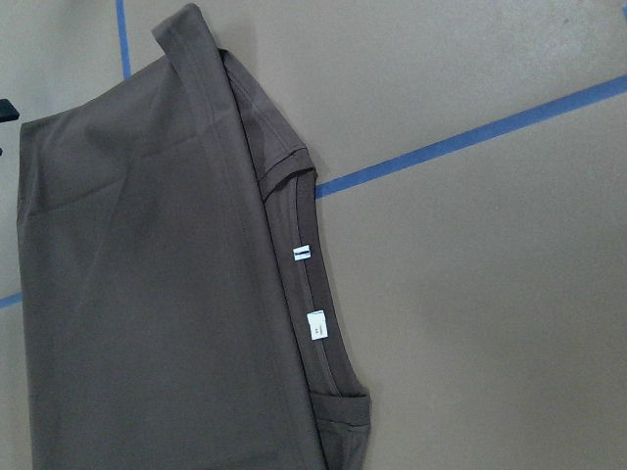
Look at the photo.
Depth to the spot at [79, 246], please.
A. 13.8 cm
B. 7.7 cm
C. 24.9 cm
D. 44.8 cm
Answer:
D
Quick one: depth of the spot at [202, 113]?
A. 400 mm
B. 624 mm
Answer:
A
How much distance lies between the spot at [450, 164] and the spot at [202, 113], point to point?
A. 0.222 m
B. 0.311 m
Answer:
A
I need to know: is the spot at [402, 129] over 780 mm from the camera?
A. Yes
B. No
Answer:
B
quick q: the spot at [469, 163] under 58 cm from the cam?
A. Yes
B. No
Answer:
A
